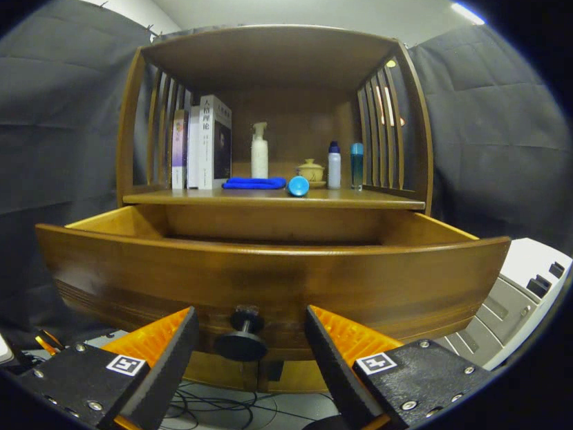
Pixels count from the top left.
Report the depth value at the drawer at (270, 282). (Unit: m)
about 0.150 metres
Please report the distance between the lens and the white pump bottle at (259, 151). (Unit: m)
about 0.565 metres
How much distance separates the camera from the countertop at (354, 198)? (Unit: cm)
about 36.8 centimetres
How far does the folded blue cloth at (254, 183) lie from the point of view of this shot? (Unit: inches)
about 20.7 inches
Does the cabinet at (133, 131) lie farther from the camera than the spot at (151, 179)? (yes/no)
no
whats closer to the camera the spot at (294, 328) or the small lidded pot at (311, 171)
the spot at (294, 328)
